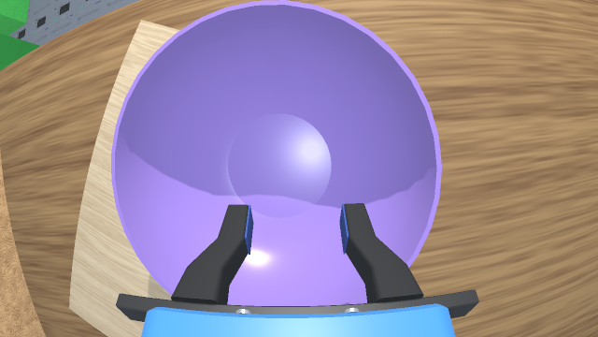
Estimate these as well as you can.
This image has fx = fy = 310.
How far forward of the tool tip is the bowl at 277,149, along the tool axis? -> Depth-wise, along the approach, the bowl lies in front of the fingers by 91 millimeters.
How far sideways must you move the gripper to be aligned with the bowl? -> Compared with the fingertips, the bowl sits off to the side by 14 millimeters left.
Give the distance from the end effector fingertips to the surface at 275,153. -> The distance separating the surface at 275,153 from the fingertips is 97 millimeters.
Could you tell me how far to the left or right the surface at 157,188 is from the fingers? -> Compared with the fingertips, the surface at 157,188 sits off to the side by 97 millimeters left.
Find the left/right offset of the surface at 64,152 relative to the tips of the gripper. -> The horizontal offset in the image from the tool tip to the surface at 64,152 is 233 millimeters left.
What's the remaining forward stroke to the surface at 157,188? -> Along the tool axis, the surface at 157,188 sits beyond the tool tip by 54 millimeters.
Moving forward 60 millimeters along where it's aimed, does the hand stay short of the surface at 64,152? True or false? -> True.
